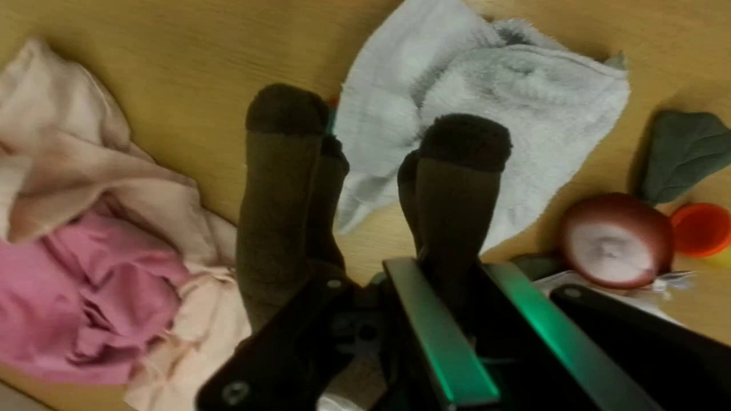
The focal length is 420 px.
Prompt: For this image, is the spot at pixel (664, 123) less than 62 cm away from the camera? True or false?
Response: True.

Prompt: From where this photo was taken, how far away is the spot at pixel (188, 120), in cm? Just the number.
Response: 31.3

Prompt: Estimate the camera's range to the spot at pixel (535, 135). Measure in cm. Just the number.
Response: 29.7

